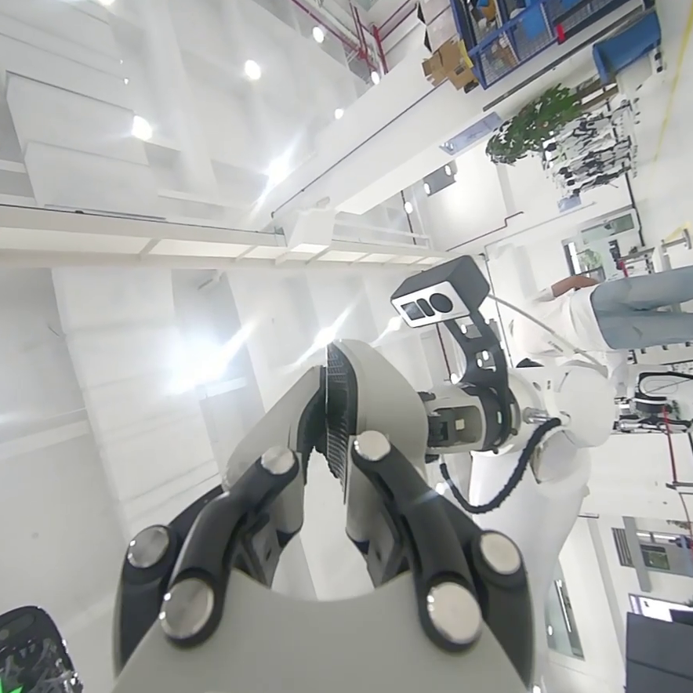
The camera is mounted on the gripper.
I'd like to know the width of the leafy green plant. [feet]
1.9 feet
